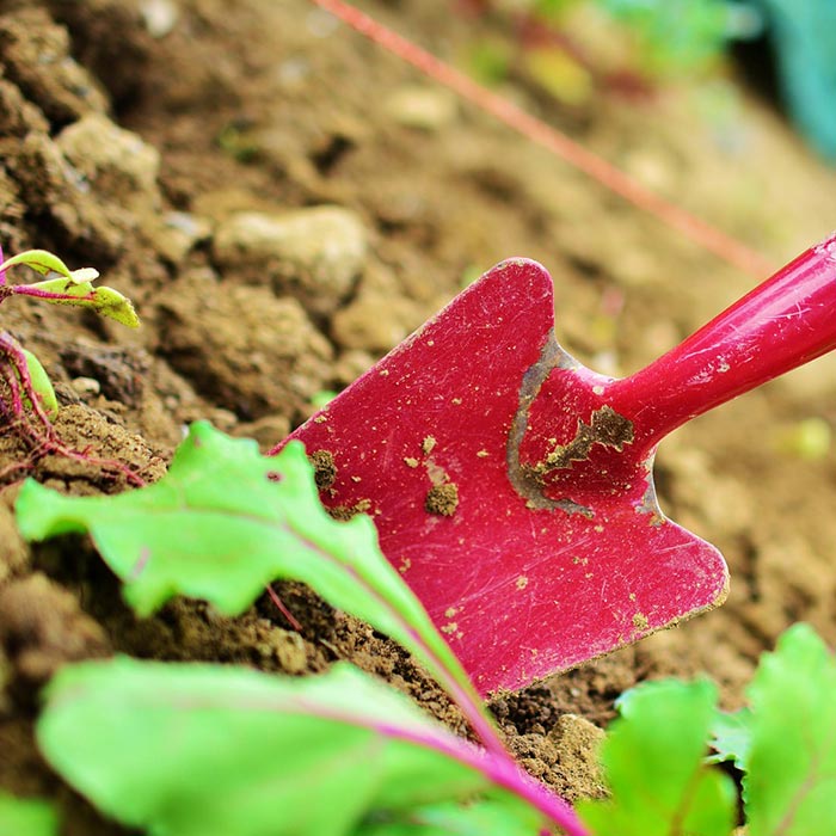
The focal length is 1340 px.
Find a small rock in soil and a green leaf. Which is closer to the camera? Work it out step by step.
Small rock in soil: pixel (296, 252), depth ~ 37.9 cm
Green leaf: pixel (239, 540), depth ~ 23.8 cm
Depths: 23.8 < 37.9
Answer: green leaf
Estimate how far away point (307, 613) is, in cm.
27.4
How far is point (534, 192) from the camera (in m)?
0.501
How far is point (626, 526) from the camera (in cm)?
30.2
